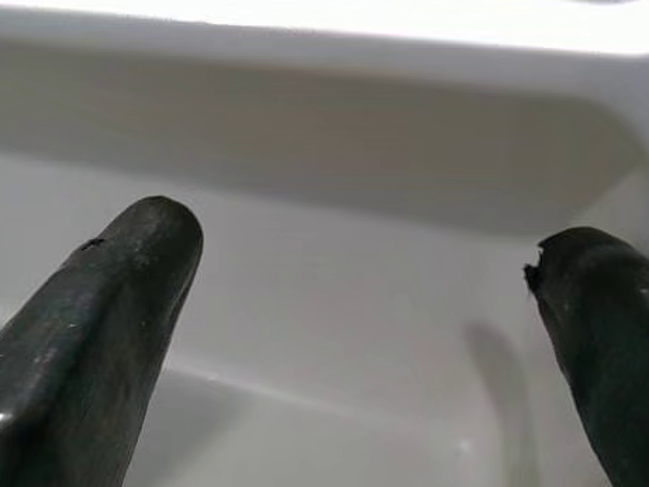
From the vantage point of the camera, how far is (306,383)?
24.9 cm

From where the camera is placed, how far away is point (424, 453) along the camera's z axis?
23.5 centimetres

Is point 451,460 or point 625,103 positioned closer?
point 625,103

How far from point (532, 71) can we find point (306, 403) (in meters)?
0.199

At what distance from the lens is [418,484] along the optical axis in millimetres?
228

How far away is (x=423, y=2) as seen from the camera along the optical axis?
3.49 inches

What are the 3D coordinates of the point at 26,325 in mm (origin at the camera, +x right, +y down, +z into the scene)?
(-34, 9, 63)

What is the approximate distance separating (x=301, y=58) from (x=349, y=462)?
0.187 m

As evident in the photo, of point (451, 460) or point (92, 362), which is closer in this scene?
point (92, 362)

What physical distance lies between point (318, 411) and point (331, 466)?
2.5cm

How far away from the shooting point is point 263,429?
0.815 feet

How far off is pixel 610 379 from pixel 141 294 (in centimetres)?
6.4

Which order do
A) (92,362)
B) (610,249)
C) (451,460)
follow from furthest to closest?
1. (451,460)
2. (610,249)
3. (92,362)

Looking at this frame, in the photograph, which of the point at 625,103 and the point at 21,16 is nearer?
the point at 625,103

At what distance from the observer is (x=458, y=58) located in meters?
0.088

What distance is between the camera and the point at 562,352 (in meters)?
0.094

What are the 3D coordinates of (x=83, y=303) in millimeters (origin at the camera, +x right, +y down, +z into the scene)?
(-28, 7, 64)

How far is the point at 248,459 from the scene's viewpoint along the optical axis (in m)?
0.239

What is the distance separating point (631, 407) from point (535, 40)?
5.3 cm

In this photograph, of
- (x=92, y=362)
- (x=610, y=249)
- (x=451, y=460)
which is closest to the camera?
(x=92, y=362)

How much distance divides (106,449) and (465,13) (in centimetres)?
8.0

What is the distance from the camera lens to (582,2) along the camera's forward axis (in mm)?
83

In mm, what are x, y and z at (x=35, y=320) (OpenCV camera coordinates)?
(-33, 9, 63)
